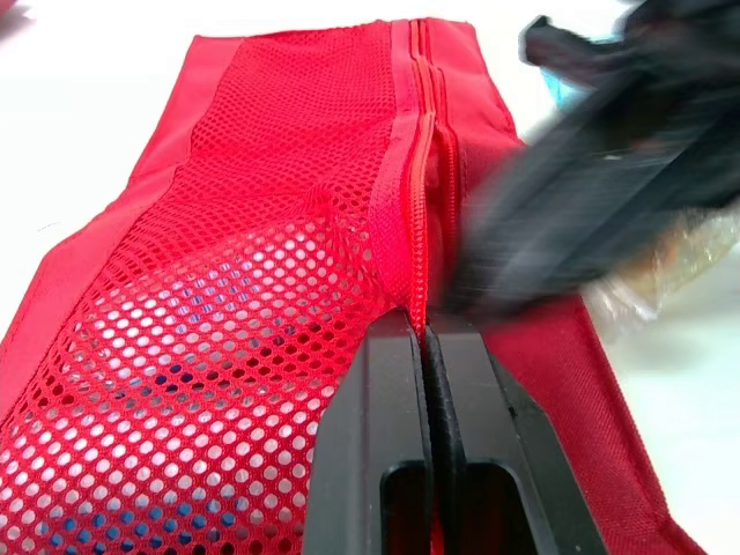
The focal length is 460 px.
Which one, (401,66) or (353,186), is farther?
(401,66)

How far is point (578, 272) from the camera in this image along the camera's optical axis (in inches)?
3.76

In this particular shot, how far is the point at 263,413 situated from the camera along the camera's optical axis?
10.5 centimetres

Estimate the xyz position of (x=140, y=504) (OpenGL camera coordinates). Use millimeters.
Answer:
(-50, -49, -97)

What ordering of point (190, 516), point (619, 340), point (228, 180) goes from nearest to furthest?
point (190, 516)
point (619, 340)
point (228, 180)

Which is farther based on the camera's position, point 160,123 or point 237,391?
point 160,123

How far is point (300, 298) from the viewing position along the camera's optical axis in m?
0.125

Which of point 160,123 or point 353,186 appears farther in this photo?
point 160,123

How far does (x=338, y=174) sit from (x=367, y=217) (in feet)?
0.116

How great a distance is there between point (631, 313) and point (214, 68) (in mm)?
235

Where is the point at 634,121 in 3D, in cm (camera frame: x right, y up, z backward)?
(5.8, 3.4, -9.9)

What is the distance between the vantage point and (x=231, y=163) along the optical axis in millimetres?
190

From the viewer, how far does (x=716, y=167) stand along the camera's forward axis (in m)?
0.090

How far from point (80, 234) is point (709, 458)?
210 millimetres

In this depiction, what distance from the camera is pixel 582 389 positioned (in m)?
0.123

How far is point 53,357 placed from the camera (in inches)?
4.89

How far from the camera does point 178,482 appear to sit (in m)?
0.098

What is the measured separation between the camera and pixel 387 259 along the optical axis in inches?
4.46

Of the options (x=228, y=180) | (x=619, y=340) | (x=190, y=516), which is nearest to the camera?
(x=190, y=516)

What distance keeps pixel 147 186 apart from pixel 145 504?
0.136m

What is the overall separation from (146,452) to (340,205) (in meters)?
0.083

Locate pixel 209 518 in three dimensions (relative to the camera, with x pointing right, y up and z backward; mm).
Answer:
(-34, -50, -94)

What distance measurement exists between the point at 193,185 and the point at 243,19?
0.657ft
